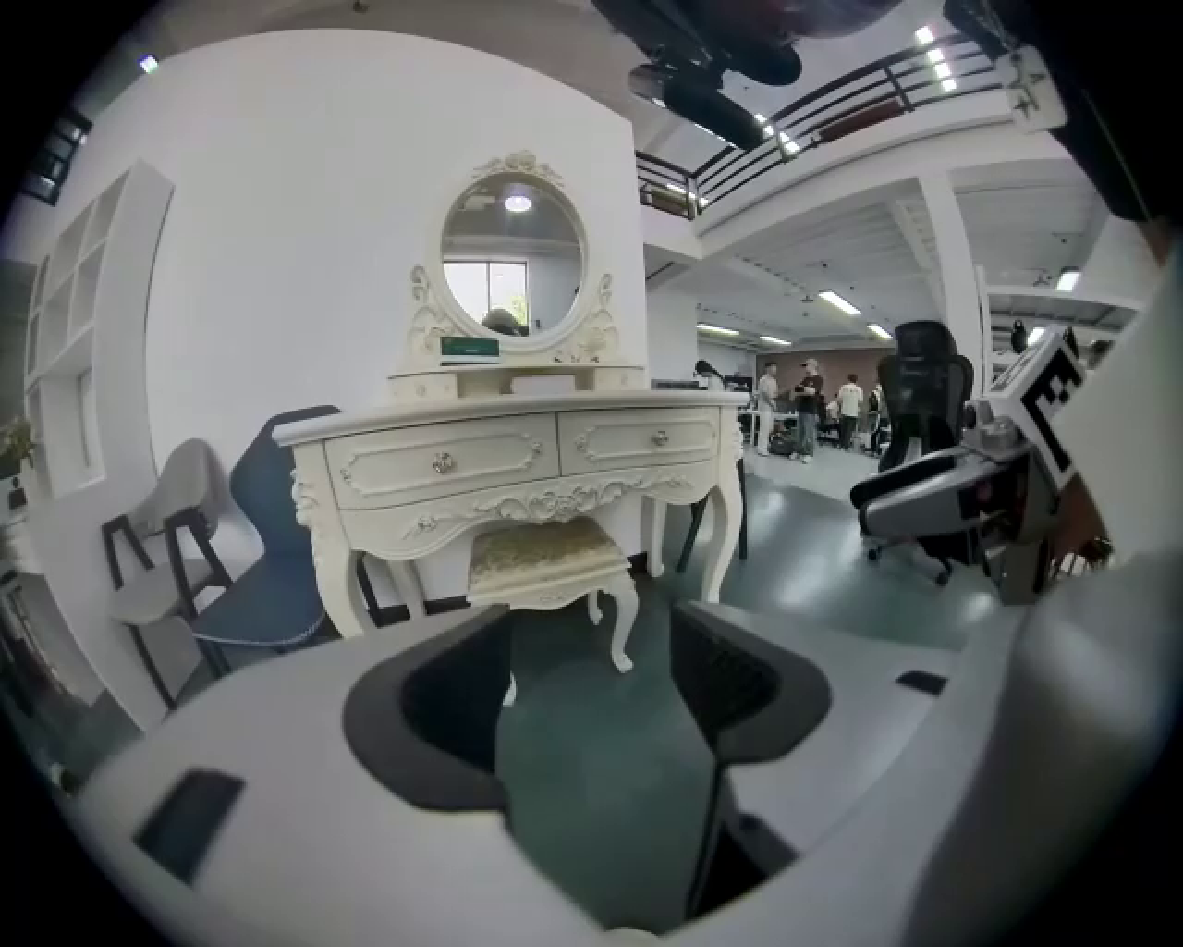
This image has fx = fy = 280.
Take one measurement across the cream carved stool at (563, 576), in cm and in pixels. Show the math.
Physical size ~ 40.2 cm
Opposite edges: (477, 537), (637, 610)
Apparent size = sqrt((637 - 477)**2 + (610 - 537)**2) = 176 px
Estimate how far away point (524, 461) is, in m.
0.44
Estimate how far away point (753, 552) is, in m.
1.13
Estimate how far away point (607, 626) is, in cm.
80.0
